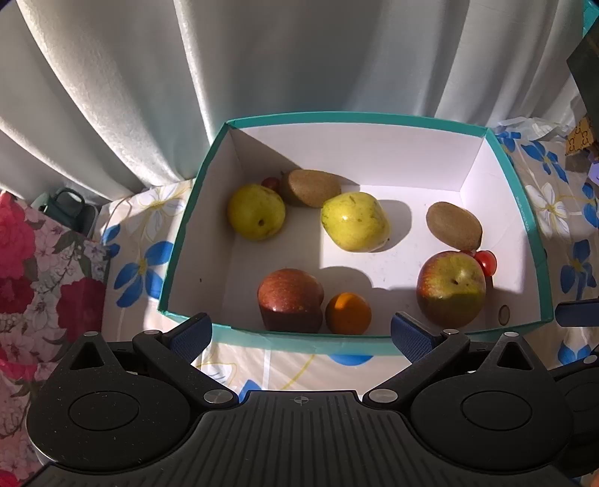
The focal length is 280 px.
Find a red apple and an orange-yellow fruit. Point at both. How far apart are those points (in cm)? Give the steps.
Red apple: pixel (450, 288), depth ~ 21.1 cm
Orange-yellow fruit: pixel (348, 313), depth ~ 23.1 cm
Offset in the image plane ~ 8.8 cm
Depth offset = 23.1 - 21.1 = 2.0 cm
Total distance = sqrt(offset in the image plane**2 + depth offset**2) = sqrt(8.8**2 + 2.0**2) = 9.0 cm
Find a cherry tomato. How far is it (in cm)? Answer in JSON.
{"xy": [485, 257], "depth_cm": 23.2}
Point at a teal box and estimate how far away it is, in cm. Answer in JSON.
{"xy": [412, 163], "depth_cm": 29.1}
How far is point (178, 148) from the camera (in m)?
0.326
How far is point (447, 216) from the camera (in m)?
0.267
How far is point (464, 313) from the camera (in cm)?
20.6
